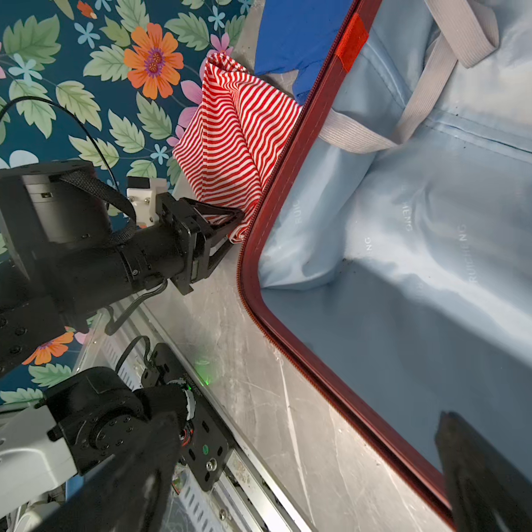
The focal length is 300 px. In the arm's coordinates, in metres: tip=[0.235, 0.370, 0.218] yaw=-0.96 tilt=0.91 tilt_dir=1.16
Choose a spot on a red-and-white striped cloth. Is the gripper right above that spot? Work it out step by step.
Red-and-white striped cloth: pixel (231, 145)
Going straight down, the gripper lands at: (431, 375)
Offset right in the picture ~ -0.248 m
Offset up in the picture ~ 0.298 m
Picture right, in the arm's axes = (cos(yaw), sin(yaw)) = (cos(-0.96), sin(-0.96)) = (0.574, -0.819)
Picture up, in the arm's axes = (-sin(yaw), cos(yaw)) = (0.819, 0.574)
Move = offset right * picture right + offset up * picture up = -0.248 * (0.574, -0.819) + 0.298 * (0.819, 0.574) = (0.102, 0.374) m
Goal = tip + move = (0.235, 0.370) + (0.102, 0.374) = (0.337, 0.744) m
Length of the move = sqrt(0.102**2 + 0.374**2) = 0.388 m
Lined up (within 0.02 m)? 0.388 >= 0.02, so no
